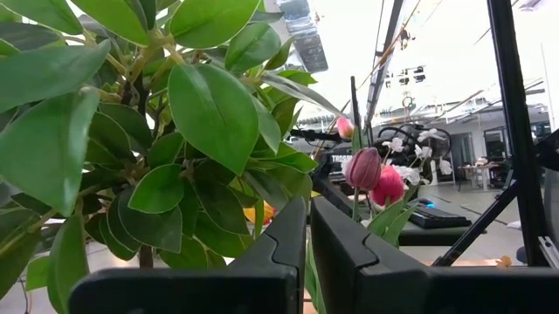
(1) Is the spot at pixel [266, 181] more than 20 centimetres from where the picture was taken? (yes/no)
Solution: No.
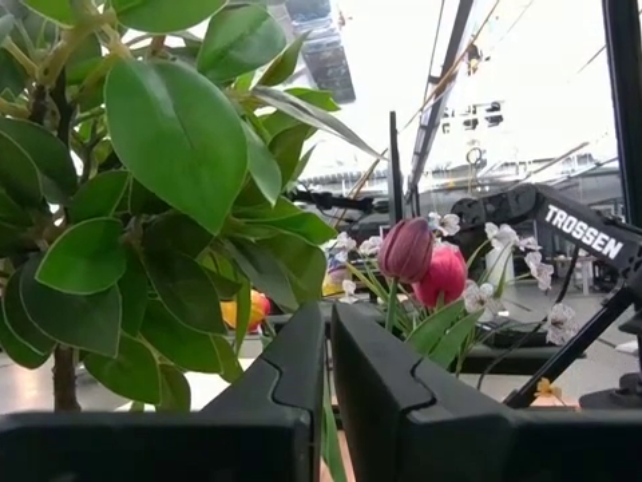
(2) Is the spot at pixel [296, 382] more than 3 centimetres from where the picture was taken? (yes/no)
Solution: Yes.
